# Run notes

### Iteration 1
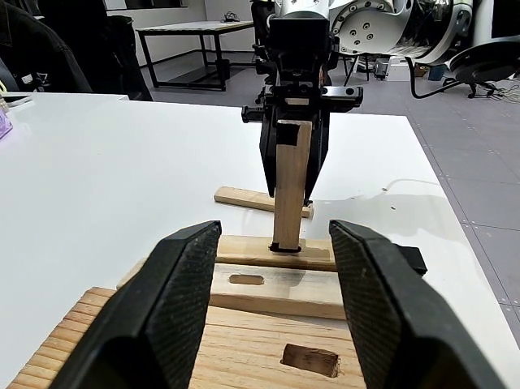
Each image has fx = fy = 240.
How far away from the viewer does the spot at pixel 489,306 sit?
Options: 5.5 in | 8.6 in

8.6 in

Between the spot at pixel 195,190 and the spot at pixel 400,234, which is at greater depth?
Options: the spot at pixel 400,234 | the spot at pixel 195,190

the spot at pixel 195,190


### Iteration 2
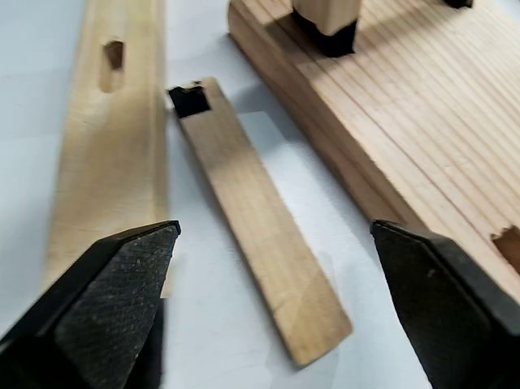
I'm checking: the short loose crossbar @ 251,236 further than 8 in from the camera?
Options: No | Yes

No

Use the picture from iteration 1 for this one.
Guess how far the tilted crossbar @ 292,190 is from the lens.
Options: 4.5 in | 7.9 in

7.9 in


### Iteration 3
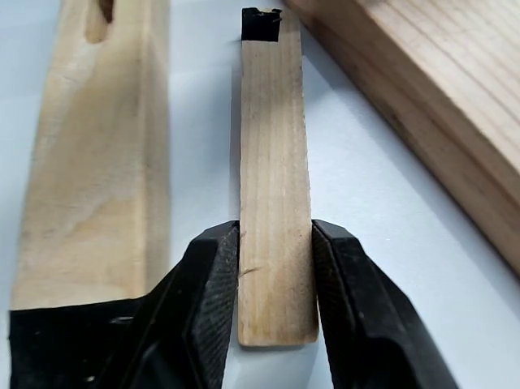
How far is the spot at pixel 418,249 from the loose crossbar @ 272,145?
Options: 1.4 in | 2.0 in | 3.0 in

3.0 in

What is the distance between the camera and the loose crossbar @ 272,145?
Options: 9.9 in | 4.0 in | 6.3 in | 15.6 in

4.0 in


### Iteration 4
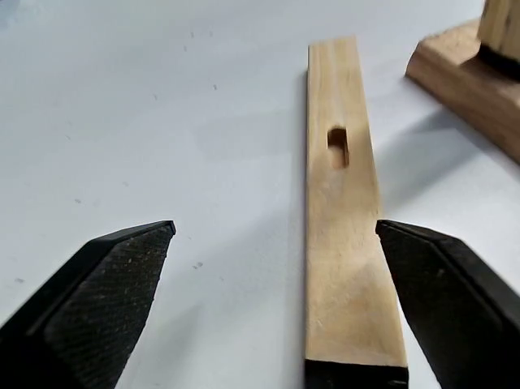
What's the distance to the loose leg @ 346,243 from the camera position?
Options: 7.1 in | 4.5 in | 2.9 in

4.5 in

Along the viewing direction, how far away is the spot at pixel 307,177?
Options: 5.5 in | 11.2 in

5.5 in

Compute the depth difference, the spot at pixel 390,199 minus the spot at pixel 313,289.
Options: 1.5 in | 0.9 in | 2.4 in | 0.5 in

1.5 in


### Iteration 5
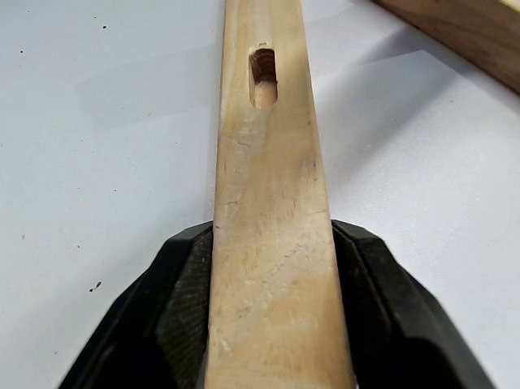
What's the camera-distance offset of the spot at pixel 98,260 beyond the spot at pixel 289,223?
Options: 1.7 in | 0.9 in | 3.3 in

0.9 in

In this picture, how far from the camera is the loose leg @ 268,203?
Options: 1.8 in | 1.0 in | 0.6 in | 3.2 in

3.2 in

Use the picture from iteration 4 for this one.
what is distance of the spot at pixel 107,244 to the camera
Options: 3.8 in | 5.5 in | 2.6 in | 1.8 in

2.6 in


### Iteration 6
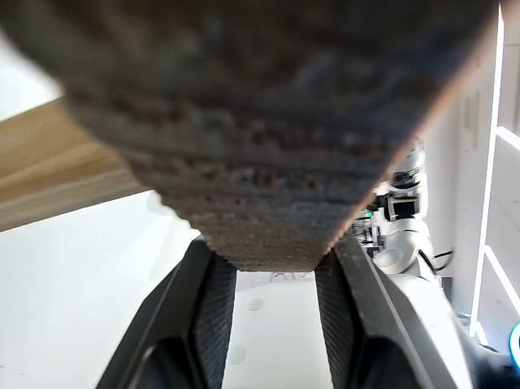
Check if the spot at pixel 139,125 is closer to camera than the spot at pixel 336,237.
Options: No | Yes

Yes

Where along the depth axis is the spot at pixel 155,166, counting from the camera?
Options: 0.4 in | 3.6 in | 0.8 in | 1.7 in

1.7 in

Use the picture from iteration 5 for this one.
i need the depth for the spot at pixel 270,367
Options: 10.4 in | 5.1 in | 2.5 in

2.5 in

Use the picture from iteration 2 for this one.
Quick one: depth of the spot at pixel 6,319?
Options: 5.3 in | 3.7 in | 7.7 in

3.7 in

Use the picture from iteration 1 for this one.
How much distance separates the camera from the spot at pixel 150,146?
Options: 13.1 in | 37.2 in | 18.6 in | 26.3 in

18.6 in

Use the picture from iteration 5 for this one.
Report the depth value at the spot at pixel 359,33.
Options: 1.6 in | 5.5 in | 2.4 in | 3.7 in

5.5 in

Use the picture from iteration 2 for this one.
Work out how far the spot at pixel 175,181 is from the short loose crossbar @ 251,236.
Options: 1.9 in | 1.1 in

1.9 in

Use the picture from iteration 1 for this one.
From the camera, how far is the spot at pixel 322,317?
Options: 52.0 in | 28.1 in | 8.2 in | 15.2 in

8.2 in

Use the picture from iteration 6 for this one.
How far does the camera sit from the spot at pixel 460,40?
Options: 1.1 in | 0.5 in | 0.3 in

1.1 in

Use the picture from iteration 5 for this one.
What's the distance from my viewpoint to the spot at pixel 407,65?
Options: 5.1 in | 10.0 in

5.1 in

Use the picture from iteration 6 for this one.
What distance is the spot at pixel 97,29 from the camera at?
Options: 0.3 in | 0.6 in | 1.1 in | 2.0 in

1.1 in

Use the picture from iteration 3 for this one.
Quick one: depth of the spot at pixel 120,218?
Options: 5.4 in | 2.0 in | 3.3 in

3.3 in

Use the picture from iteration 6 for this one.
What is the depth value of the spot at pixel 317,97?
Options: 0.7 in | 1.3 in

1.3 in

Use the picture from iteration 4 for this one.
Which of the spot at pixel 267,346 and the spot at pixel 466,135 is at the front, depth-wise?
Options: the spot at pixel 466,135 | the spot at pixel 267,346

the spot at pixel 267,346

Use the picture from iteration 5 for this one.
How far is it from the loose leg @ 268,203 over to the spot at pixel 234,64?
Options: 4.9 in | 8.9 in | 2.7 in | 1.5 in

2.7 in

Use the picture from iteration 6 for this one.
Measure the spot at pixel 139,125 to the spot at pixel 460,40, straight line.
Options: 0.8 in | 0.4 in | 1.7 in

1.7 in

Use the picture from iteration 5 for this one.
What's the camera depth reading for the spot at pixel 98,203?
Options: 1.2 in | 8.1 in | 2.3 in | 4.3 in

4.3 in

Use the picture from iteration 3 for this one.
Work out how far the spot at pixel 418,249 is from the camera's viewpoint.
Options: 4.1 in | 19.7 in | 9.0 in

4.1 in

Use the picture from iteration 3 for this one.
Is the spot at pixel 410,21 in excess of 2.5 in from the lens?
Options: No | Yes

Yes

